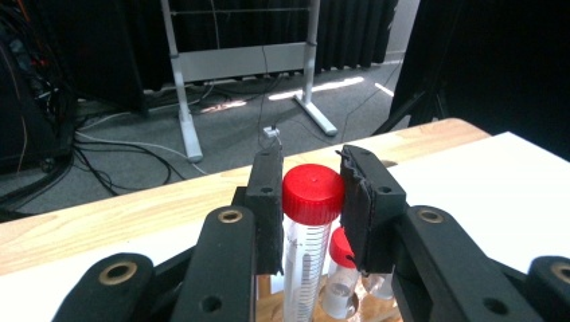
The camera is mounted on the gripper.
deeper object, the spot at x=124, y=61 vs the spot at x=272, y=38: the spot at x=272, y=38
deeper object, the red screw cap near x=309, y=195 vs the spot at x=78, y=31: the spot at x=78, y=31
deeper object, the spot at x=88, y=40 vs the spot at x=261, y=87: the spot at x=261, y=87
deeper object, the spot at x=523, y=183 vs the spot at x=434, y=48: the spot at x=434, y=48
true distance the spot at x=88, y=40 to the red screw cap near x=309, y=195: 1.69 m
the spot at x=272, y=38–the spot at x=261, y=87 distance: 0.34 m
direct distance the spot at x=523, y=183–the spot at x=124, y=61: 1.49 m
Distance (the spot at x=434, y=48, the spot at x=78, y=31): 1.64 m
